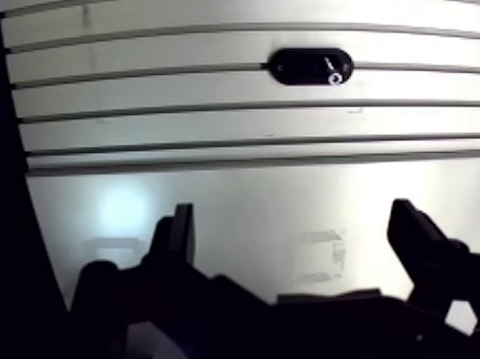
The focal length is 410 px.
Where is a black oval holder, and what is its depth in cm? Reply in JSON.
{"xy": [305, 67], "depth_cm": 47.4}
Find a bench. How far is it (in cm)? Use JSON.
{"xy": [198, 173], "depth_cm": 53.5}
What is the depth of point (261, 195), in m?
0.55
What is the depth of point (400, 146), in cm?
53.3
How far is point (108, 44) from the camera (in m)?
0.47
